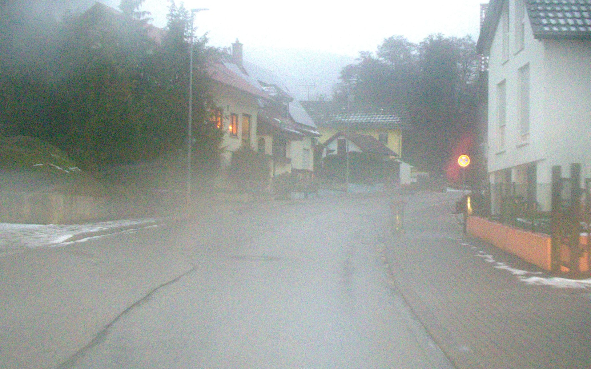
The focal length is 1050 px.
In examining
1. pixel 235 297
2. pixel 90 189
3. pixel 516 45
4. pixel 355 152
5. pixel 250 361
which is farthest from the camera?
pixel 355 152

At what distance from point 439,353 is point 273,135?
5409cm

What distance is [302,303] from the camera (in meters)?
12.5

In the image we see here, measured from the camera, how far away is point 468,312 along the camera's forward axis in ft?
37.3

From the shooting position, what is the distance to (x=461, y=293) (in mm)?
13395

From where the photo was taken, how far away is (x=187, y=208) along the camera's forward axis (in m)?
41.9

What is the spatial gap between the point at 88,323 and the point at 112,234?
1466 cm

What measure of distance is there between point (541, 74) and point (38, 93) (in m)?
15.0

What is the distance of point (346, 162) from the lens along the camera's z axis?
7445cm

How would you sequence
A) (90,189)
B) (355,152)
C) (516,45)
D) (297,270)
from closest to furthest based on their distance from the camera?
1. (297,270)
2. (90,189)
3. (516,45)
4. (355,152)

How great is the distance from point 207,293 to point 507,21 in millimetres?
24146

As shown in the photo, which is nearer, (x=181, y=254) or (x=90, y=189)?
(x=181, y=254)

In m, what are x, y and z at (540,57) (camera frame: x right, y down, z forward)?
(6.88, -3.42, 29.36)

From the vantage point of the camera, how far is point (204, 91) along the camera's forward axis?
46.3 metres

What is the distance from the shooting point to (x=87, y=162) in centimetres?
3221

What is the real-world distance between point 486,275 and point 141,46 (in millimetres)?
30608

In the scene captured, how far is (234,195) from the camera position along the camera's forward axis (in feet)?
178

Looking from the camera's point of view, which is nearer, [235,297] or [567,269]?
[235,297]

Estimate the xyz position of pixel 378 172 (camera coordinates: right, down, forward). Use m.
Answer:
(6.43, -0.60, 79.47)

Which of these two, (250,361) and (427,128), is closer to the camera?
(250,361)

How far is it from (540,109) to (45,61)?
1511cm

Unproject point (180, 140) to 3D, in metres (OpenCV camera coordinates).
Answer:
(-4.66, -1.63, 43.45)

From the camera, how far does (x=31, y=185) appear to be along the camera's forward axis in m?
27.1
